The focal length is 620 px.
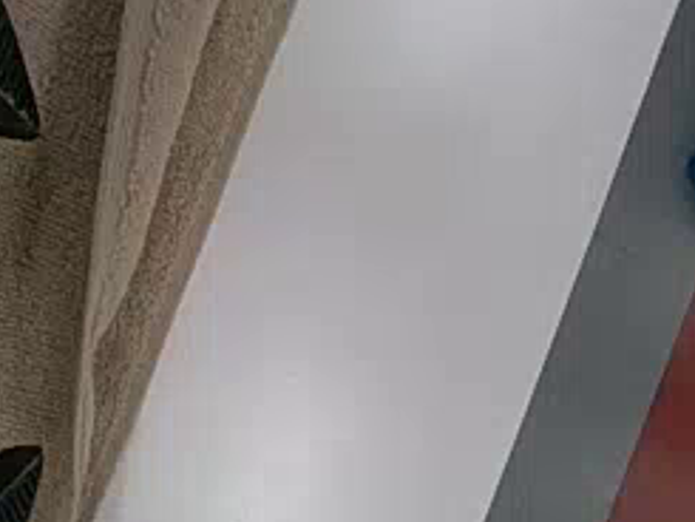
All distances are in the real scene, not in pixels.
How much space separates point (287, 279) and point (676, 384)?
1954mm

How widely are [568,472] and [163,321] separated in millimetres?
1697

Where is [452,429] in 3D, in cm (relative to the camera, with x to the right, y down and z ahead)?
(5.1, 8.3, 30.7)

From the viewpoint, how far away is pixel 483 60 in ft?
0.93

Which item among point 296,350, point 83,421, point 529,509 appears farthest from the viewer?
point 529,509

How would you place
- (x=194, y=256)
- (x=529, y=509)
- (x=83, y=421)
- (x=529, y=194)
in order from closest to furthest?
(x=83, y=421) < (x=194, y=256) < (x=529, y=194) < (x=529, y=509)

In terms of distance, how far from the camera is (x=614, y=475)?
180.3cm

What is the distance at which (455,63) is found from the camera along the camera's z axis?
0.901 ft

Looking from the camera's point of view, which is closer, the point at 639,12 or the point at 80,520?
the point at 80,520

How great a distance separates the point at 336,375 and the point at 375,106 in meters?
0.11

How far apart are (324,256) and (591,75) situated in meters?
0.17

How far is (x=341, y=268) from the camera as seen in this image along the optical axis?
260 millimetres

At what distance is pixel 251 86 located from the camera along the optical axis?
222 mm

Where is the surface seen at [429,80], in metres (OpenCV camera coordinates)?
(0.034, -0.076, 0.269)

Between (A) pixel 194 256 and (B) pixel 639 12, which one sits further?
(B) pixel 639 12

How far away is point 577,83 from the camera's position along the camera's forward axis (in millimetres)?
314

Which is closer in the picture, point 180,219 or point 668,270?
point 180,219

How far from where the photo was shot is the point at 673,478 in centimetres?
198.0

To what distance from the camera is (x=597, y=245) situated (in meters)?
1.60

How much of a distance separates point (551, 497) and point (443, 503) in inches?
60.01

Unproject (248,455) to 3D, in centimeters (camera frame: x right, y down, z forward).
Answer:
(-4.1, 8.1, 24.9)

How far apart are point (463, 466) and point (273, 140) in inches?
7.54

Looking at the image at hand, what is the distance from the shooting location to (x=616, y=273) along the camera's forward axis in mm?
1655
